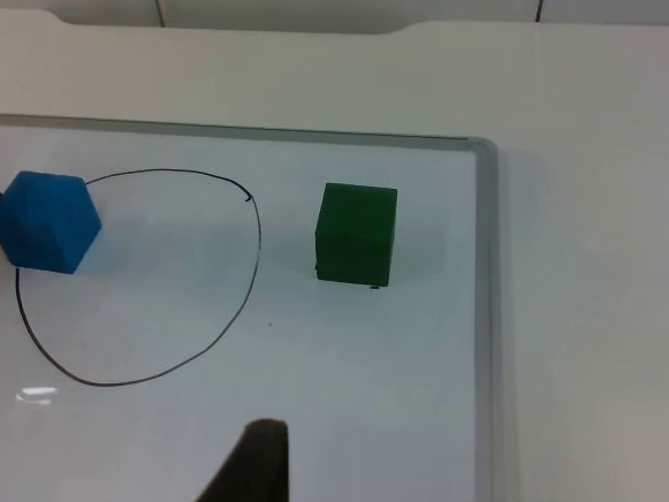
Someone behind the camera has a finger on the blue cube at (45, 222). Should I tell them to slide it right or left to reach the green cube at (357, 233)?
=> Right.
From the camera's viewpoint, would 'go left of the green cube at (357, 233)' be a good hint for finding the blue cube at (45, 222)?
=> Yes.
